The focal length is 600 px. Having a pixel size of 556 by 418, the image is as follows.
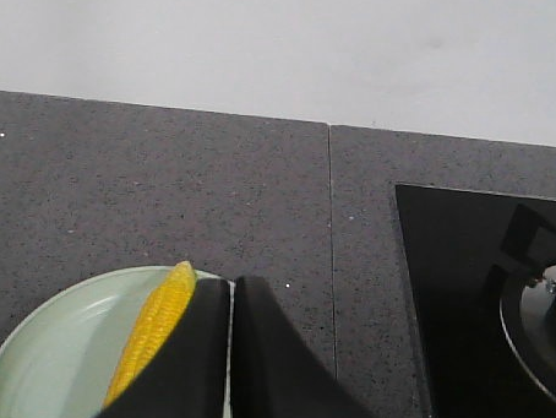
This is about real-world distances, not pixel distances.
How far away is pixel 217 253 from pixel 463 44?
0.317 meters

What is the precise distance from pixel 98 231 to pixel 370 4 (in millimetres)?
327

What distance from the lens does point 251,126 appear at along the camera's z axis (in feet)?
2.115

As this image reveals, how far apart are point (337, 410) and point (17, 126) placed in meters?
0.606

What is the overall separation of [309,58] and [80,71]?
247 mm

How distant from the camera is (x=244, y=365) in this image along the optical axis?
9.3cm

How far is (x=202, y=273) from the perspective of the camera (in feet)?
1.464

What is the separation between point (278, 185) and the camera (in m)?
0.570

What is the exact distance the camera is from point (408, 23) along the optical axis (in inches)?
22.99

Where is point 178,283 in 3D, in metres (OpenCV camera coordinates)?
(-0.066, 0.049, 0.400)

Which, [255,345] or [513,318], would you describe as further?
[513,318]

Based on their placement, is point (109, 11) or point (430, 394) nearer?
point (430, 394)

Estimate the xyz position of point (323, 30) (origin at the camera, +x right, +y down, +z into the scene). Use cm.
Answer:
(4.5, -17.7, 59.3)

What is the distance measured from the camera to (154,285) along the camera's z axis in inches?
17.12

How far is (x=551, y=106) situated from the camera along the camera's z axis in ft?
2.087

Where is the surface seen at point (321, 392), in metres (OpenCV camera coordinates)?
(0.005, 0.023, 0.080)

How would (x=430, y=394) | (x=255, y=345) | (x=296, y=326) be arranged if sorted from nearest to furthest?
(x=255, y=345), (x=430, y=394), (x=296, y=326)

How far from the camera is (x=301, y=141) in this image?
63.0cm

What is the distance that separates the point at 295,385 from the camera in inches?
3.18

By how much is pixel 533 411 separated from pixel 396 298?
115 millimetres

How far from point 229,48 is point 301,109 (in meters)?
0.104

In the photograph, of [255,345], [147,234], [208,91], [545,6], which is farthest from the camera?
[208,91]

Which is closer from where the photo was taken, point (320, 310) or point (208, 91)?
point (320, 310)
